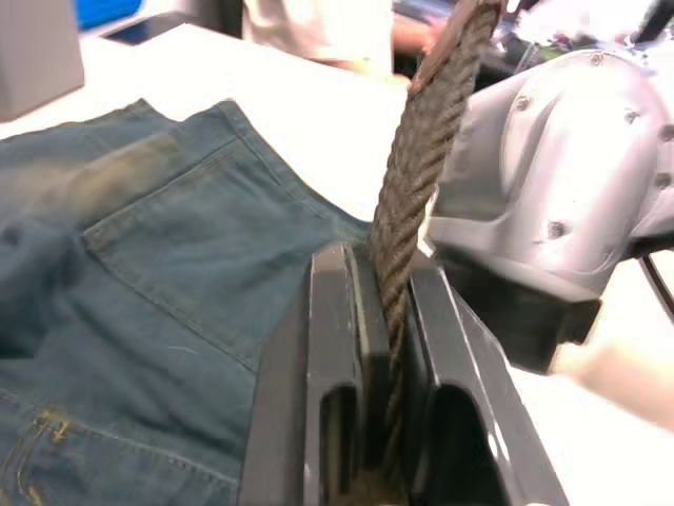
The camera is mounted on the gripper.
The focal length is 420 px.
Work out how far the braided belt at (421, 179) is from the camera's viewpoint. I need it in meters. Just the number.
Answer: 0.067
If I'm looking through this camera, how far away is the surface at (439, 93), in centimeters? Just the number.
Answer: 6.8
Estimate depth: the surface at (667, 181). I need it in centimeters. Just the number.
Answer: 10.9
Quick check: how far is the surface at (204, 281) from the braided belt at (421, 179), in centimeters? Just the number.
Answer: 21.3
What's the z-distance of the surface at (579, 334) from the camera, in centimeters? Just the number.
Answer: 12.1
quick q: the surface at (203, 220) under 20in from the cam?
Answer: Yes.
